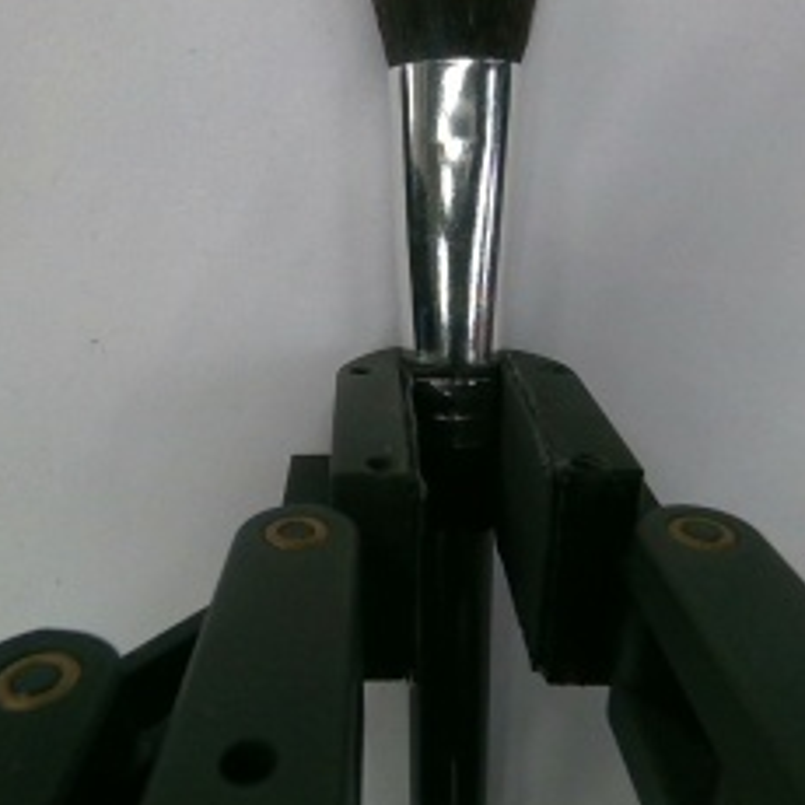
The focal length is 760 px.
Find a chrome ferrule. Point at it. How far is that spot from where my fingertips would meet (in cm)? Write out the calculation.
Where the fingertips would meet: pixel (442, 423), depth ≈ 11.2 cm
Chrome ferrule: pixel (453, 92), depth ≈ 7.8 cm
Ahead = object depth - fingertip depth = 7.8 - 11.2 = -3.4 cm
Right of the fingertips ≈ -0.2 cm
Down from the fingertips ≈ -3.5 cm
Distance = √(ahead² + right² + down²) = √((-3.4)² + (-0.2)² + (-3.5)²) = 4.9 cm
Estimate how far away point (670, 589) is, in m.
0.065
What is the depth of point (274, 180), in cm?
10.2
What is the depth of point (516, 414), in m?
0.083
